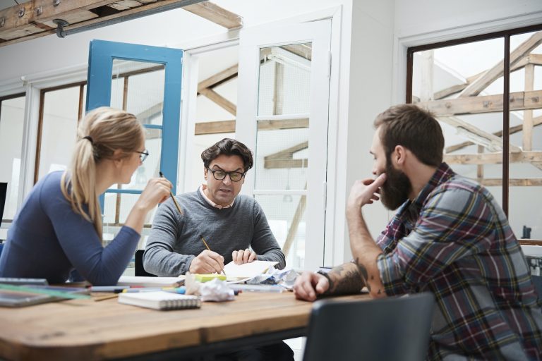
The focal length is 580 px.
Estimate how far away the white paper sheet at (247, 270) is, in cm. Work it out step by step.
Edge pixels: (224, 266), (278, 262)
True size across the line of sight ≈ 20.4 cm
Size in the image = √((278 − 224)² + (266 − 262)²) = 54 px
Depth = focal length × true size ÷ size in the image = 580 × 20.4 ÷ 54 = 219.1 cm
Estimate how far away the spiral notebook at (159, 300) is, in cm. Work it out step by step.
Edge pixels: (117, 300), (201, 300)
True size across the line of sight ≈ 19.5 cm
Size in the image = 201 − 117 = 84 px
Depth = focal length × true size ÷ size in the image = 580 × 19.5 ÷ 84 = 134.6 cm
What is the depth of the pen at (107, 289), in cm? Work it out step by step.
Edge pixels: (89, 288), (129, 288)
True size across the line of sight ≈ 11.1 cm
Size in the image = 129 − 89 = 40 px
Depth = focal length × true size ÷ size in the image = 580 × 11.1 ÷ 40 = 160.9 cm
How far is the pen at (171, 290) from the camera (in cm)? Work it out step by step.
Edge pixels: (123, 290), (185, 290)
True size across the line of sight ≈ 17.5 cm
Size in the image = 185 − 123 = 62 px
Depth = focal length × true size ÷ size in the image = 580 × 17.5 ÷ 62 = 163.7 cm
